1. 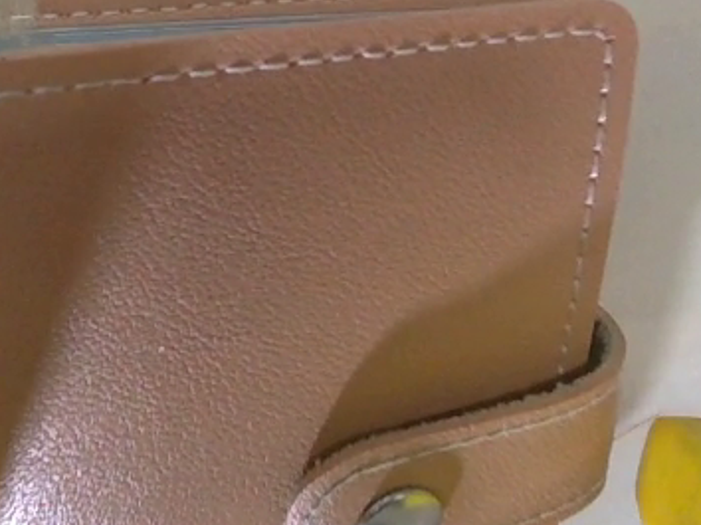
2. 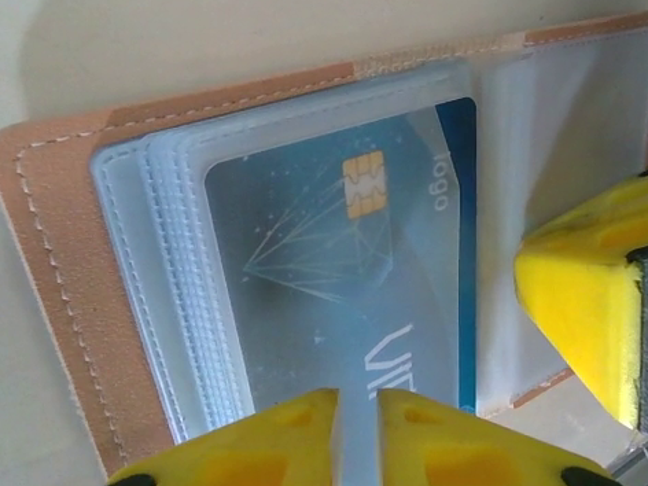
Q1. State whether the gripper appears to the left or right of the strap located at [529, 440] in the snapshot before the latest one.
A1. Left

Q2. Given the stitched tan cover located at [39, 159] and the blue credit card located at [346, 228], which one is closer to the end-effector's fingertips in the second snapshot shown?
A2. The blue credit card

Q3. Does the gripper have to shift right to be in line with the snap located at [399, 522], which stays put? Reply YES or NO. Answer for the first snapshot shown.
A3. YES

